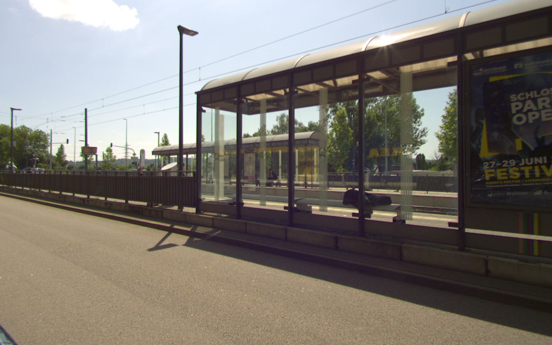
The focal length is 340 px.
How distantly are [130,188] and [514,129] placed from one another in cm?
918

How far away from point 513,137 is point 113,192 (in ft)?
33.3

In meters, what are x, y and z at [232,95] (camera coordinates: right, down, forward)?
(-0.94, -1.61, 7.17)

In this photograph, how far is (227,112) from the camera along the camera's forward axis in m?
8.50

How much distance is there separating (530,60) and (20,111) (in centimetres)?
2432

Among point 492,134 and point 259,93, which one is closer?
point 492,134

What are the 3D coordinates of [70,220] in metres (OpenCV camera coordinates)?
(-5.93, 1.34, 9.50)

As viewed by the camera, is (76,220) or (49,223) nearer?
(49,223)

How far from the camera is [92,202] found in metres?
11.2

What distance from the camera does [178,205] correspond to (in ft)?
26.8

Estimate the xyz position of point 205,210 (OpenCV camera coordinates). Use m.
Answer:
(-1.63, 0.85, 7.69)

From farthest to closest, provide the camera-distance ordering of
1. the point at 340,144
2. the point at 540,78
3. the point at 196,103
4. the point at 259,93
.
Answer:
the point at 340,144
the point at 196,103
the point at 259,93
the point at 540,78

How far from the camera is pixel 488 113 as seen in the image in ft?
13.9

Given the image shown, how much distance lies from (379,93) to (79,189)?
11.0 metres

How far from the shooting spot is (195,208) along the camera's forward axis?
7904mm

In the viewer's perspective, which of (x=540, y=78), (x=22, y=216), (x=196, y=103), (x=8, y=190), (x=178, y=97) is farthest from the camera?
(x=8, y=190)

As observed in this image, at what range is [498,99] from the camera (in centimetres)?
418

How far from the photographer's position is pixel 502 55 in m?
4.17

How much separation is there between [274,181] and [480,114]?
17.9 meters

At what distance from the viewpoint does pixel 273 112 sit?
28.6 feet

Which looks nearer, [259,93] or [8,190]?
[259,93]

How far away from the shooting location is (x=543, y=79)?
12.9 feet

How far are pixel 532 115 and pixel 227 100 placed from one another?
17.1 ft
